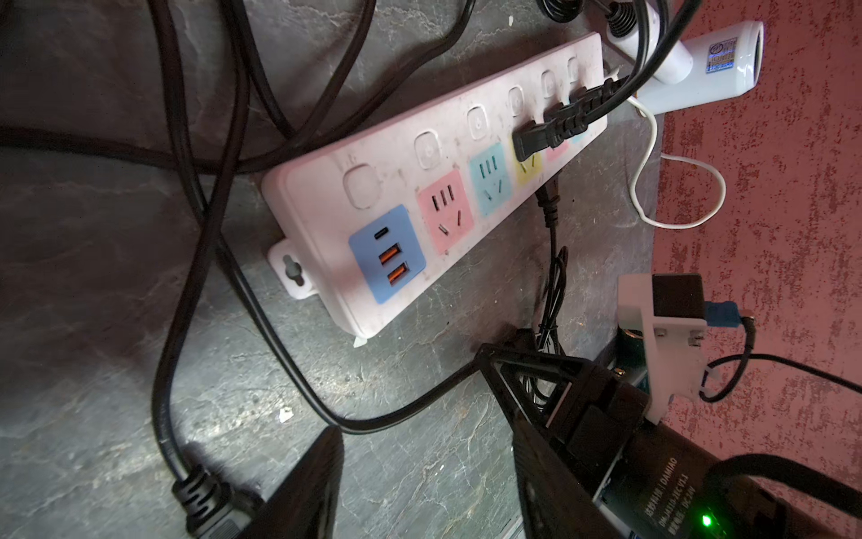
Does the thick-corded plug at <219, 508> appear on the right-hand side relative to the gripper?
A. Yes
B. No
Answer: B. No
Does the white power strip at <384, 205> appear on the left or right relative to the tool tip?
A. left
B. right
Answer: A. left
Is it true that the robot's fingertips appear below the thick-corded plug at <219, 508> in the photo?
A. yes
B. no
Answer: B. no
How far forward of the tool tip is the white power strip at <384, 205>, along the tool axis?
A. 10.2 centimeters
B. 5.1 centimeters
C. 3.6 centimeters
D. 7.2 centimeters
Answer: D. 7.2 centimeters
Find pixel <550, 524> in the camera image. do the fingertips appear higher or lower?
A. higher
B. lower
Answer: A. higher
